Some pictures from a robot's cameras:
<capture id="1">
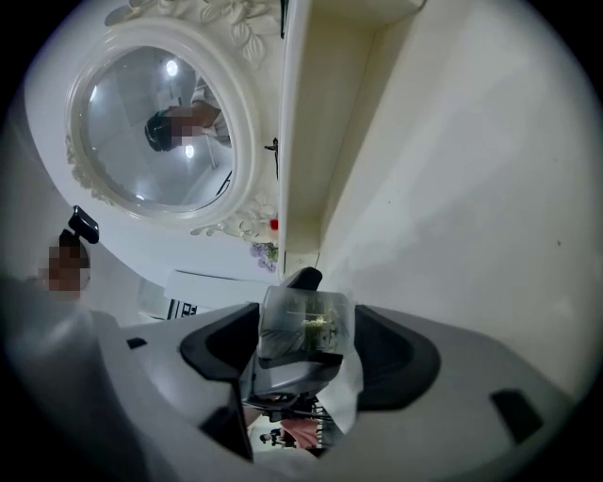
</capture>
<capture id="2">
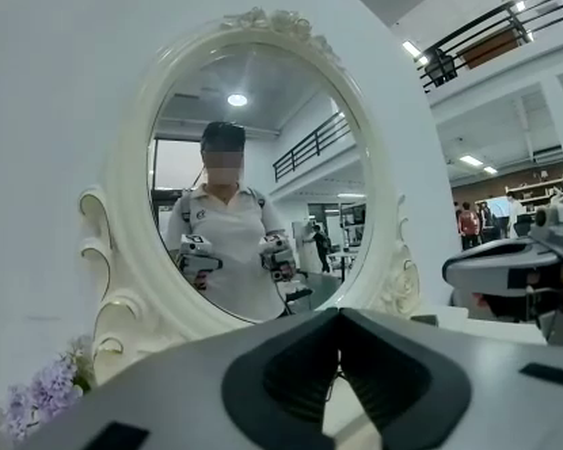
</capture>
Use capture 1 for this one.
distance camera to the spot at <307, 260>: 322 millimeters.
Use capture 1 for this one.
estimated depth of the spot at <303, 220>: 339 millimeters.
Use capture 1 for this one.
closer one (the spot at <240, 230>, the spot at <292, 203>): The spot at <292, 203>.
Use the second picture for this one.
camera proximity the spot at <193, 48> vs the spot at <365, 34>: The spot at <193, 48>.
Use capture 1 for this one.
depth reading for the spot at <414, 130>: 65 millimeters.
